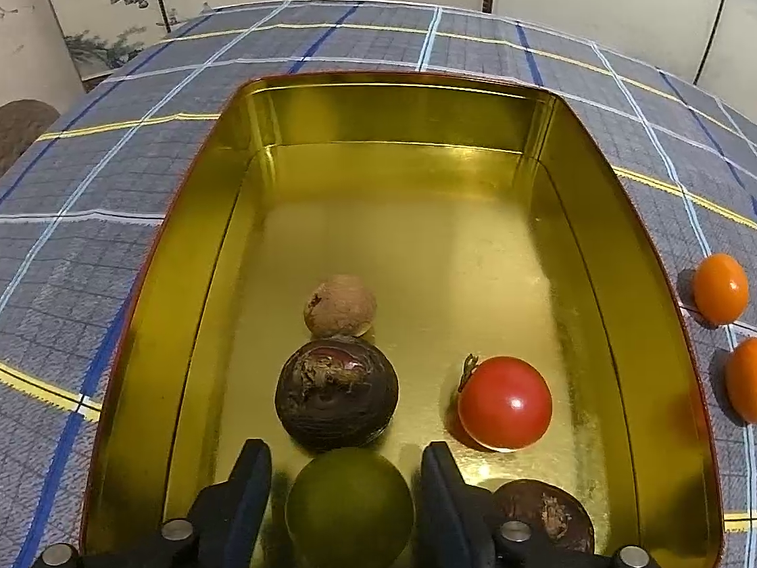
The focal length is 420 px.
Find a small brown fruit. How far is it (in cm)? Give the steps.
Position in the image: (340, 305)
Edges: (304, 307), (375, 305)
Size in pixels = sqrt((375 - 304)**2 + (307 - 305)**2) = 71 px
True size ~ 2.6 cm
Distance from the camera = focal length * true size / size in pixels = 420 * 2.6 / 71 = 15.4 cm
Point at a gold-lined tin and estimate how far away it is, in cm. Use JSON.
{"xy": [410, 108], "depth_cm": 20.1}
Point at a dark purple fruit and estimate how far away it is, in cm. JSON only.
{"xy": [337, 393], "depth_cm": 12.4}
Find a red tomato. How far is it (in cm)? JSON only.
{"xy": [506, 404], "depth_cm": 11.8}
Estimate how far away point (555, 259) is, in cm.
17.9
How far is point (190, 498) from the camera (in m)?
0.132
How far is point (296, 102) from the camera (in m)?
0.199
